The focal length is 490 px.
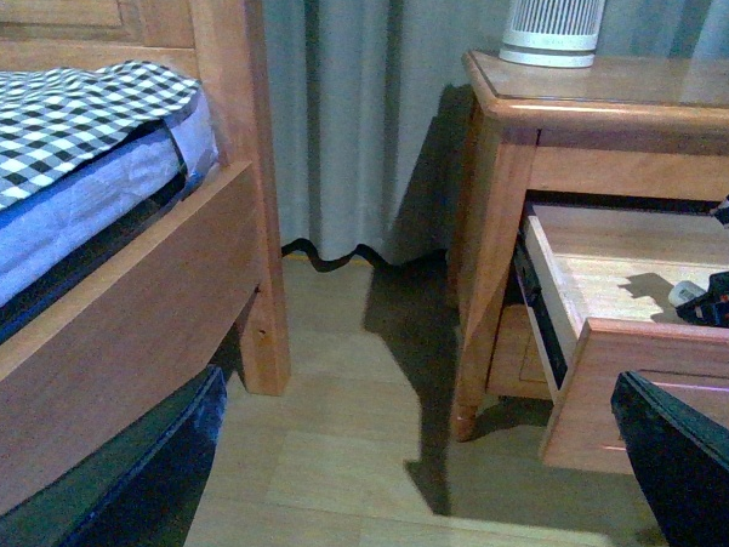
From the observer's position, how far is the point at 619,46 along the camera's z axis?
0.800m

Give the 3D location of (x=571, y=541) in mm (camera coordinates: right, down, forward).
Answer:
(253, 327, 572)

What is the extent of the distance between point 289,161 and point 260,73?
46.5cm

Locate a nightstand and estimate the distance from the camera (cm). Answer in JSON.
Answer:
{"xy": [501, 231], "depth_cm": 51.3}

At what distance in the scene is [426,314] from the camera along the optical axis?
998 mm

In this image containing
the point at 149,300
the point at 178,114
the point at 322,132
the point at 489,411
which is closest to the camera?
the point at 149,300

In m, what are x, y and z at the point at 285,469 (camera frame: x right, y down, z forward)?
(-0.108, 0.270, 0.658)

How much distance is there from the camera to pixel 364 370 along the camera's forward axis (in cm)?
83.8

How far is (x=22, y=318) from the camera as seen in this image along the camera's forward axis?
29.6cm

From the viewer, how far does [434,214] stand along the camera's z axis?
104.4cm

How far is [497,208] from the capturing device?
50.0 centimetres

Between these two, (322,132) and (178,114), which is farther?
(322,132)

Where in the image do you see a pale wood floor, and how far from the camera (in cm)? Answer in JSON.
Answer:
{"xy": [349, 400], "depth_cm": 77.2}

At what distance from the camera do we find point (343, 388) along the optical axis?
797 millimetres

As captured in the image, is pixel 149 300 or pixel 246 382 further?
pixel 246 382

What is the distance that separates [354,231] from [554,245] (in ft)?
2.124

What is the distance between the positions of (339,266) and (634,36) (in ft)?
2.392

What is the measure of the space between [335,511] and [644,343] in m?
0.470

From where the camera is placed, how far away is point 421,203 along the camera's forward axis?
3.369 ft

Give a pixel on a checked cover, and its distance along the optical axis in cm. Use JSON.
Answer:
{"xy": [70, 121], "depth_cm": 36.4}
